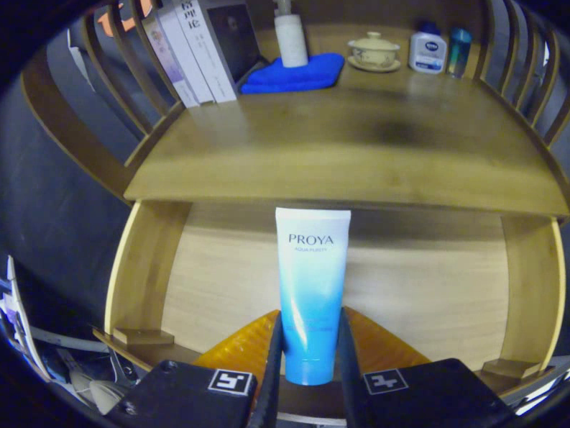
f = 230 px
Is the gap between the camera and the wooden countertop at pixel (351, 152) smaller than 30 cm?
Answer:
yes
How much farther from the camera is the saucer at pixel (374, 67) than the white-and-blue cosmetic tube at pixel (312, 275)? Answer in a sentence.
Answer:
Compared with the white-and-blue cosmetic tube at pixel (312, 275), the saucer at pixel (374, 67) is farther from the lens by 16.0 cm.
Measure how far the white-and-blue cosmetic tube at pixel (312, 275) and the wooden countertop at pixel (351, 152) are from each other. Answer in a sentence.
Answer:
Taking depth into account, the white-and-blue cosmetic tube at pixel (312, 275) and the wooden countertop at pixel (351, 152) are 14.2 cm apart.
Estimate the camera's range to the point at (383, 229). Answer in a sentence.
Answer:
Relative to the camera, the point at (383, 229) sits at a depth of 27.2 cm.
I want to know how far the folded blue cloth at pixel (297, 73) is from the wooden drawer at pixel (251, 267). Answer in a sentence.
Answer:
Taking depth into account, the folded blue cloth at pixel (297, 73) and the wooden drawer at pixel (251, 267) are 32.8 cm apart.
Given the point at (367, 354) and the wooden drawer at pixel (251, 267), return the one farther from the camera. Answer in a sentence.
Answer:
Checking the point at (367, 354) against the wooden drawer at pixel (251, 267), the farther from the camera turns out to be the wooden drawer at pixel (251, 267).
